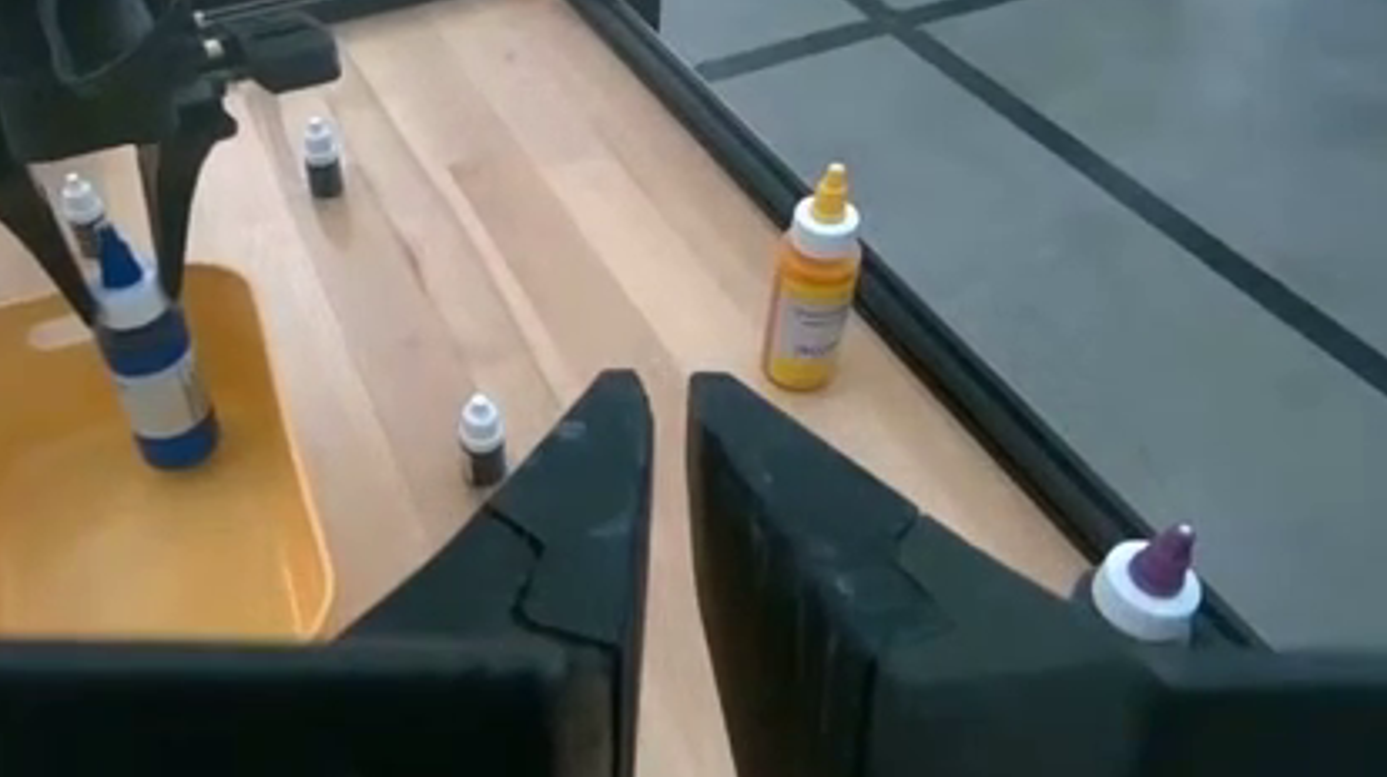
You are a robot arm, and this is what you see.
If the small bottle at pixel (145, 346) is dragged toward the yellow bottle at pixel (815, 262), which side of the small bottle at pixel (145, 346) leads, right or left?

right

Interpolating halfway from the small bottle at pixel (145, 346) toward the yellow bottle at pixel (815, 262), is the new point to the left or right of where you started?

right

